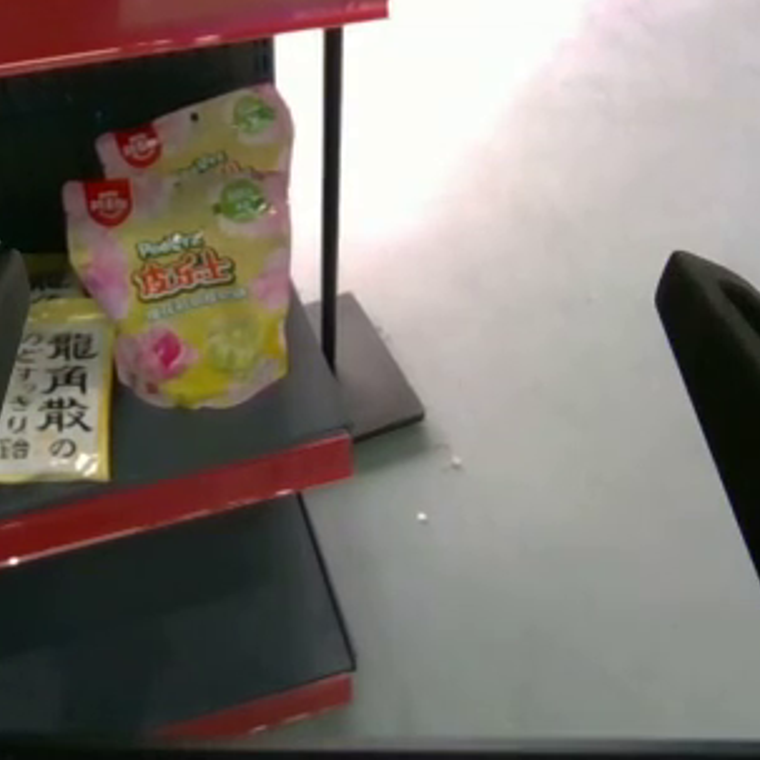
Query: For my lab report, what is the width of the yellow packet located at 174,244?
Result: 15.4 cm.
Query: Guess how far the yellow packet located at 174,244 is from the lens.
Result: 63.1 cm.
